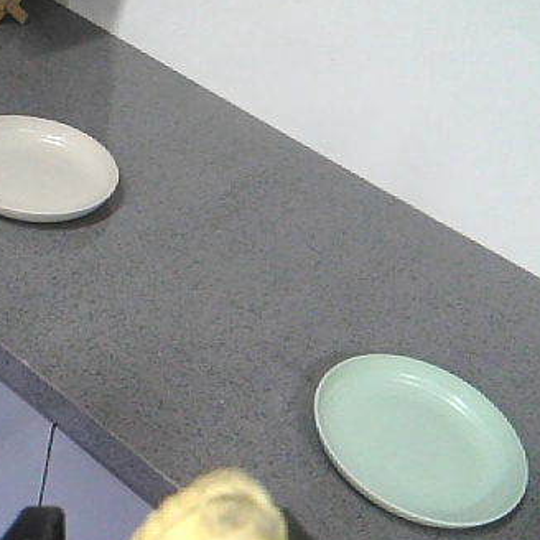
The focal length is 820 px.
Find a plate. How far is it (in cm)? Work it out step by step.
Location: (417, 440)
Edge pixels: (316, 390), (524, 493)
Size in the image = √((524 - 316)² + (493 - 390)²) = 232 px
True size ≈ 19.6 cm
Distance from the camera = focal length × true size / size in the image = 820 × 19.6 / 232 = 69.3 cm
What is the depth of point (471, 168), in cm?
100.3
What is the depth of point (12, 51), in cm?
114.0
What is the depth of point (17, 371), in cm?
74.6
